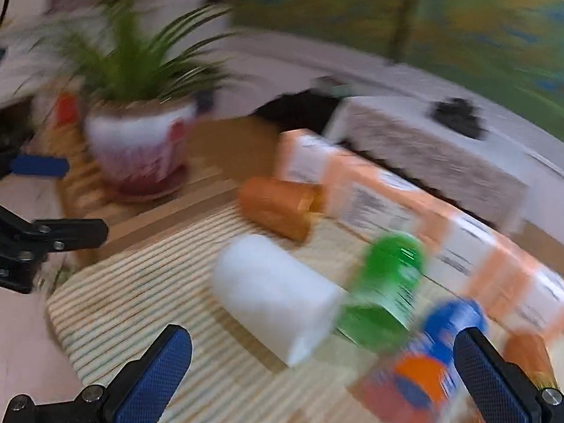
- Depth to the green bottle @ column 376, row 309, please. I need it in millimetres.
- 238 millimetres
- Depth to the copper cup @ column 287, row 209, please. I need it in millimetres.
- 328 millimetres
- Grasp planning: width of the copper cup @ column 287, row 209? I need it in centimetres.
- 5.9 centimetres
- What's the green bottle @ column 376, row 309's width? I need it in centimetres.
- 5.5 centimetres
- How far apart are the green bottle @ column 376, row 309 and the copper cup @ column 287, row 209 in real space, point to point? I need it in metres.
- 0.148 metres
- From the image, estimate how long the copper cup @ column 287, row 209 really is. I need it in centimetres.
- 9.9 centimetres
